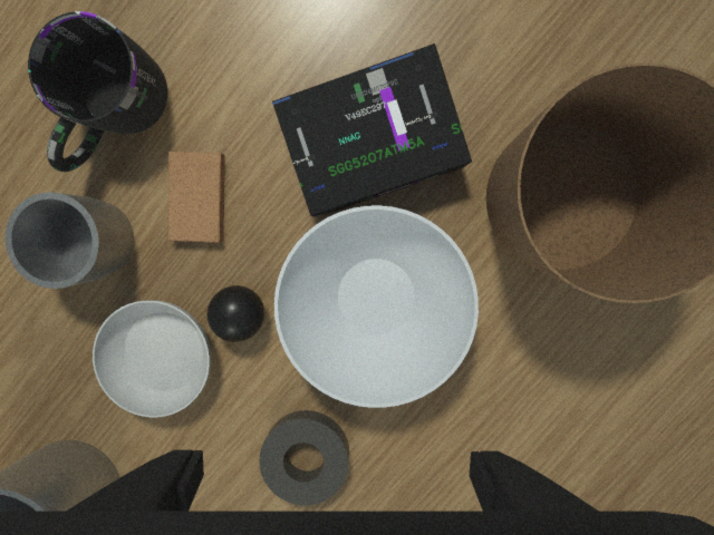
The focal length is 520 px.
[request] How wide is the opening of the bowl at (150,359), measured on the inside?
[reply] 3.4 inches
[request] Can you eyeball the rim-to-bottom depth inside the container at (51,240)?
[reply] 2.0 inches
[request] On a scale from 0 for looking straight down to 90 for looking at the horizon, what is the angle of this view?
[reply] 5 degrees
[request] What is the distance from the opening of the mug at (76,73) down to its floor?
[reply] 2.2 inches
